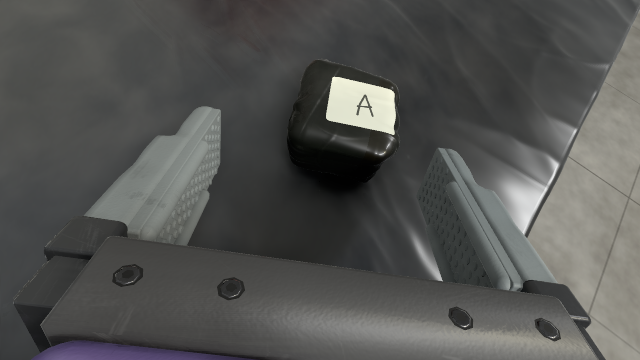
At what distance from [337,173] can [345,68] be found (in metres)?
0.06

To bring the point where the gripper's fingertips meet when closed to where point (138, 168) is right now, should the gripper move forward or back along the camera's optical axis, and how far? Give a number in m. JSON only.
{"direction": "back", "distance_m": 0.055}

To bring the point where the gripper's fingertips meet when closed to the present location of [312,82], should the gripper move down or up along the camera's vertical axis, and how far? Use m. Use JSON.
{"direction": "up", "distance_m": 0.045}

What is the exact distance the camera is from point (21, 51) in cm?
22.2

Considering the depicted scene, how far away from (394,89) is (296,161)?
72mm

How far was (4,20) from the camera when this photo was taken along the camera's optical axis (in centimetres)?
23.0

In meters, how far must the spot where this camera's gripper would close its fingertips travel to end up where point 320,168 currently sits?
0.05

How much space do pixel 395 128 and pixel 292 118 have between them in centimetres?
5.9

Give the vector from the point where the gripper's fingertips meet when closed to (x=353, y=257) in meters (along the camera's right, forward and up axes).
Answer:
(0.017, 0.044, -0.057)

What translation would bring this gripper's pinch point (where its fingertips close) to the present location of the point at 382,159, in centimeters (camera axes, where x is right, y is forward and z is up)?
(3.1, 2.7, 0.0)

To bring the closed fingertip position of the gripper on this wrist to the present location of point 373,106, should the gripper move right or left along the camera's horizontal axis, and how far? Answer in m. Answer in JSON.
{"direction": "right", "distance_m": 0.027}

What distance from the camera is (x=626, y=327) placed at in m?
1.00

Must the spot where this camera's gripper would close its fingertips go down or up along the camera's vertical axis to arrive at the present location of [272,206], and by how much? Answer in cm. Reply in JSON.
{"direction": "down", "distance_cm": 2.7}

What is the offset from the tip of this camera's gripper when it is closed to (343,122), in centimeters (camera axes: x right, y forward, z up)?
(1.0, 2.8, 2.0)

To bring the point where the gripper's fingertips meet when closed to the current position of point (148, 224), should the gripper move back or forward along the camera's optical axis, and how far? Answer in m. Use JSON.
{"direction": "back", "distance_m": 0.071}

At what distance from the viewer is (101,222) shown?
0.08m

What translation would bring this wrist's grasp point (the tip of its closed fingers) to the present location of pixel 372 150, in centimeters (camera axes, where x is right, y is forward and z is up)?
(2.5, 2.6, 0.5)

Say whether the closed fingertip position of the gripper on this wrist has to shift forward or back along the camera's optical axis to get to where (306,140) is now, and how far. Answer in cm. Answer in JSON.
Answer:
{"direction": "forward", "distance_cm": 2.7}

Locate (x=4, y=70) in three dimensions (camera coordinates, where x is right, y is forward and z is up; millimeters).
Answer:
(-202, 215, 70)

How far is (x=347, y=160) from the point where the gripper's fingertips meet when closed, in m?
0.04
